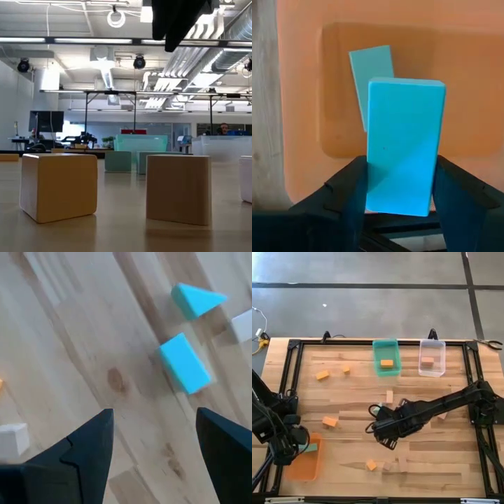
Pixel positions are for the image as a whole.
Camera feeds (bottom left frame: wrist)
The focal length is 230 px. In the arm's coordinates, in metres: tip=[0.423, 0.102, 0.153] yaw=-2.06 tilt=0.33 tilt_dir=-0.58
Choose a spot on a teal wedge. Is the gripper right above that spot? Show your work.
Teal wedge: pixel (197, 300)
Going straight down, the gripper lands at: (141, 390)
Error right in the image ≈ 0.057 m
Error up in the image ≈ 0.099 m
Image right, in the arm's axes = (cos(yaw), sin(yaw)) = (cos(-2.06), sin(-2.06)) = (-0.470, -0.883)
Image up, in the arm's axes = (-sin(yaw), cos(yaw)) = (0.883, -0.470)
Move = error right · image right + error up · image up = 0.057 · (-0.470, -0.883) + 0.099 · (0.883, -0.470) = (0.061, -0.097) m
Target = tip + move = (0.423, 0.102) + (0.061, -0.097) = (0.484, 0.005) m
Length of the move = √(0.061² + (-0.097)²) = 0.115 m
Lined up (within 0.02 m)? 0.115 ≥ 0.02, so no
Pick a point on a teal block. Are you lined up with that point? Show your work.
Teal block: pixel (185, 363)
Going straight down, the gripper lands at: (141, 390)
Error right in the image ≈ 0.045 m
Error up in the image ≈ 0.031 m
Image right, in the arm's axes = (cos(yaw), sin(yaw)) = (cos(-2.06), sin(-2.06)) = (-0.470, -0.883)
Image up, in the arm's axes = (-sin(yaw), cos(yaw)) = (0.883, -0.470)
Move = error right · image right + error up · image up = 0.045 · (-0.470, -0.883) + 0.031 · (0.883, -0.470) = (0.006, -0.054) m
Target = tip + move = (0.423, 0.102) + (0.006, -0.054) = (0.429, 0.048) m
Length of the move = √(0.006² + (-0.054)²) = 0.054 m
Lined up (within 0.02 m)? 0.054 ≥ 0.02, so no
